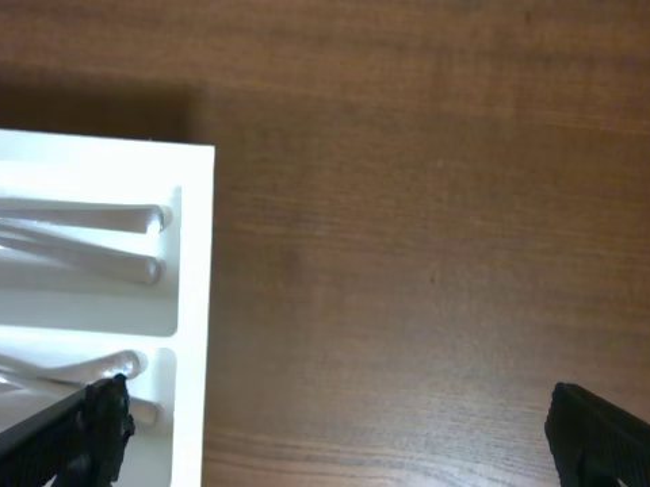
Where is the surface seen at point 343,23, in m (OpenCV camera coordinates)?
(0.013, -0.150, 0.297)

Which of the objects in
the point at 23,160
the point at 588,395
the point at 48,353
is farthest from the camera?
the point at 48,353

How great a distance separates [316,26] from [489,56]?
4.75 inches

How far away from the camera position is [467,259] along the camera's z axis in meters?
0.310

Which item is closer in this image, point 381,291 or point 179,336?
point 179,336

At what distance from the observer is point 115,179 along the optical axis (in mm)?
303

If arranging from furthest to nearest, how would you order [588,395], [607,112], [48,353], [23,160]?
[48,353]
[607,112]
[23,160]
[588,395]

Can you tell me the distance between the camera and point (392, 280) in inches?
12.30

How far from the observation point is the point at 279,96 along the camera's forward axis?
11.91 inches

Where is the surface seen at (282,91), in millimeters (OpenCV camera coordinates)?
(-29, -105, 302)

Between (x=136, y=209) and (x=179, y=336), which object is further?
(x=136, y=209)

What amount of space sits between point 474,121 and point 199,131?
0.191 meters

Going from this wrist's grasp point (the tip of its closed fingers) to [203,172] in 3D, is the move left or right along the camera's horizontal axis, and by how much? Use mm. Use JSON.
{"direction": "left", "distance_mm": 73}

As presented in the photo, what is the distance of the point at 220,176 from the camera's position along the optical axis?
12.12 inches

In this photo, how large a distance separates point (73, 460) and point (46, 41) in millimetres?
320

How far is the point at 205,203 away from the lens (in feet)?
0.859

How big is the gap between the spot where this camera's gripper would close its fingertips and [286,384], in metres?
0.238

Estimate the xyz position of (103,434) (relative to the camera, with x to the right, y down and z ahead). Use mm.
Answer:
(-43, 37, 86)

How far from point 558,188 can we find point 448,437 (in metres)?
0.197

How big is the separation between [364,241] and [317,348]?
0.277 feet

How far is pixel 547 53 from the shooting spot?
0.297m

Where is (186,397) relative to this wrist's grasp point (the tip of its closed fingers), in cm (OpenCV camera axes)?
(-8.8, 6.0, 17.8)

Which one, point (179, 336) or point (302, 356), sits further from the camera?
point (302, 356)

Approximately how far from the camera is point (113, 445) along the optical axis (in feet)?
0.294

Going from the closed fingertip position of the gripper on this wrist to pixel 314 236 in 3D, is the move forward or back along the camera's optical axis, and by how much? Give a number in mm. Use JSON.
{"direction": "forward", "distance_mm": 216}

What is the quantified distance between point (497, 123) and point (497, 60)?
0.142 feet

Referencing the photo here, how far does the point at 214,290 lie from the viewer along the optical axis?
0.315m
